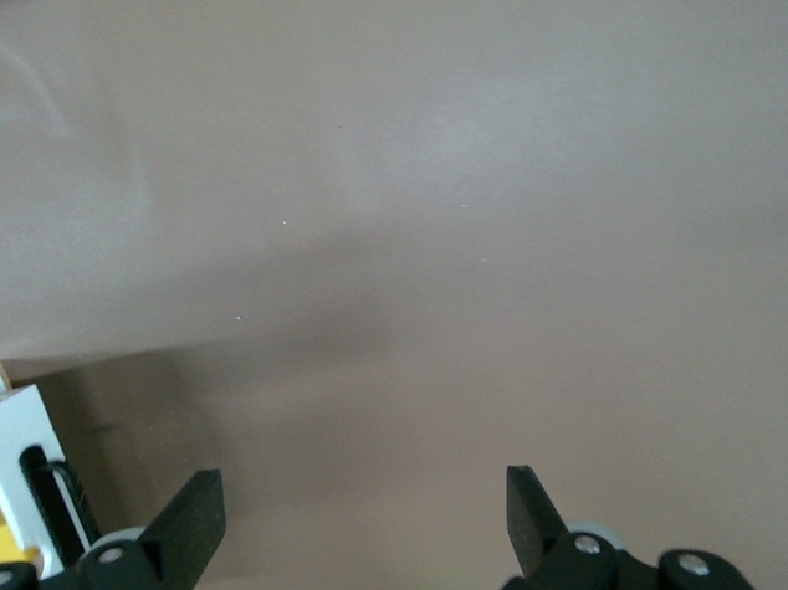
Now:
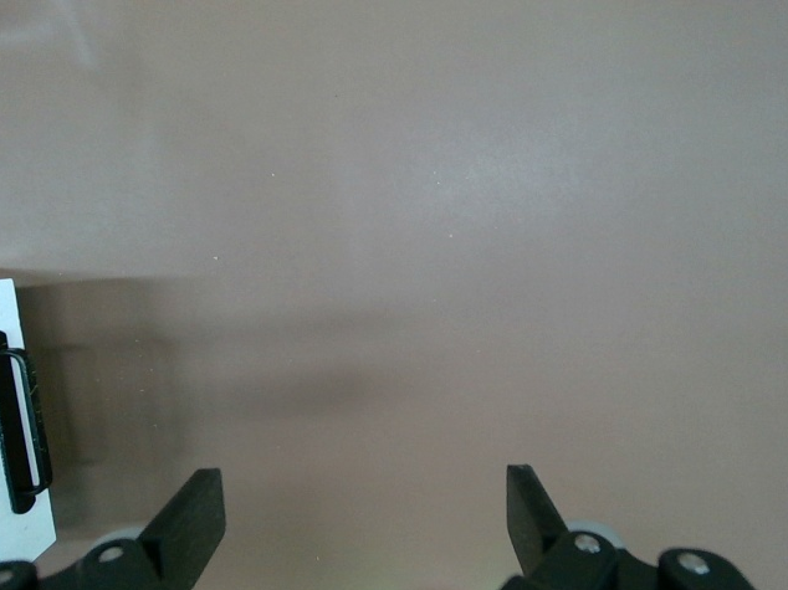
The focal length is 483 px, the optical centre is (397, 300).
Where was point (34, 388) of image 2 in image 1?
[81, 495]
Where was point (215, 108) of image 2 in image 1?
[210, 161]
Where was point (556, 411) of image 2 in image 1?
[613, 423]
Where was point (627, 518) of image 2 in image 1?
[696, 516]
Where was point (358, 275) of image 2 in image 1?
[390, 314]
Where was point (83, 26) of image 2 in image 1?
[52, 93]
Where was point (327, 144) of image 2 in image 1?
[336, 182]
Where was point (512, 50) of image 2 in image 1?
[525, 49]
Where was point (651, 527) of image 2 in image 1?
[722, 521]
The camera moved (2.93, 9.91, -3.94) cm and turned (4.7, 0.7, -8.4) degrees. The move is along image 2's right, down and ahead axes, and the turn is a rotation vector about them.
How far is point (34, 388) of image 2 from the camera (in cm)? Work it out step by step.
Same point in image 1: (81, 495)
Lens distortion: small
Corrected for the turn = (81, 495) rotated by (-4.7, -0.7, 8.4) degrees = (32, 493)
Parallax in y = 493 − 388 = 105 px
Pixels from centre = 493 − 300 = 193 px
Depth = (focal length × move down − pixels from centre × move ahead) / parallax = (483 × 9.91 − 193 × (-3.94)) / 105 = (4786.53 − (-760.42)) / 105 = 5546.95 / 105 = 52.8 cm
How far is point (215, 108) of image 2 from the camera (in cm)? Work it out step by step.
Same point in image 1: (210, 161)
Lens distortion: small
Corrected for the turn = (210, 161) rotated by (-4.7, -0.7, 8.4) degrees = (227, 177)
Parallax in y = 177 − 108 = 69 px
Pixels from centre = 177 − 300 = -123 px
Depth = (focal length × move down − pixels from centre × move ahead) / parallax = (483 × 9.91 − (-123) × (-3.94)) / 69 = (4786.53 − 484.62) / 69 = 4301.91 / 69 = 62.3 cm
